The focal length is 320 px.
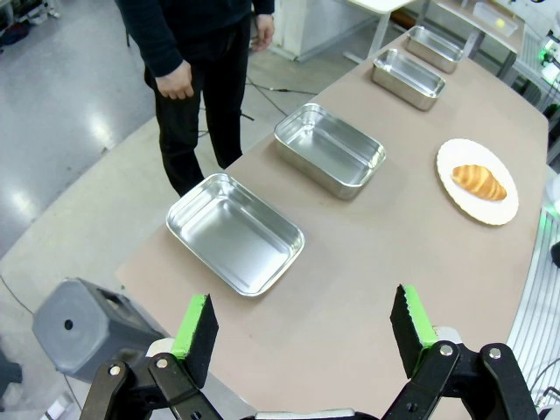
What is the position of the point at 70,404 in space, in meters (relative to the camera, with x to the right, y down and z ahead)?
(-0.903, 0.816, 0.972)

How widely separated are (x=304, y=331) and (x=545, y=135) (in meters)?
0.98

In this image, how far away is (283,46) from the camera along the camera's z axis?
2155 millimetres

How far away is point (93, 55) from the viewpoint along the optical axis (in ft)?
7.09

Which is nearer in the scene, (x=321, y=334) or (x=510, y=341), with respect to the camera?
(x=321, y=334)

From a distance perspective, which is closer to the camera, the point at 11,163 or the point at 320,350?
the point at 320,350

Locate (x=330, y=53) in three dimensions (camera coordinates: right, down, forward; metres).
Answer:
(0.390, -1.262, 2.255)

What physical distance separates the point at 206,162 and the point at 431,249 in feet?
4.51

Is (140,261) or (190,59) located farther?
(190,59)

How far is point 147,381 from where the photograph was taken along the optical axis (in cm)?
9.0

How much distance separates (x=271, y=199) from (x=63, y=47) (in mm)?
3115

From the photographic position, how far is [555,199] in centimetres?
75.0

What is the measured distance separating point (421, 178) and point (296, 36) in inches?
73.58

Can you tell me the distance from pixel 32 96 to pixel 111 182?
137.8 centimetres

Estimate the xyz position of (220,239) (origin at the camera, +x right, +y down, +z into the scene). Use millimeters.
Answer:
(-95, 39, 501)

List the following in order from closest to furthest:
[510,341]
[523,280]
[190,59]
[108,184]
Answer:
[523,280], [510,341], [190,59], [108,184]

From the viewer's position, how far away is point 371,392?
0.40m

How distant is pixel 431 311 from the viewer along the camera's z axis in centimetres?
46.4

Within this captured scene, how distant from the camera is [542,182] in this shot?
640 mm

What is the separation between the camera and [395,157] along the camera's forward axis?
61.6 cm

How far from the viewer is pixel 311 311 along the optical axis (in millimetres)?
453

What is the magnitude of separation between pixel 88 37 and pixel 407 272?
3.30 metres

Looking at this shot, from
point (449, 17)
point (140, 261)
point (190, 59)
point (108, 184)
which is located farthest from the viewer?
point (449, 17)
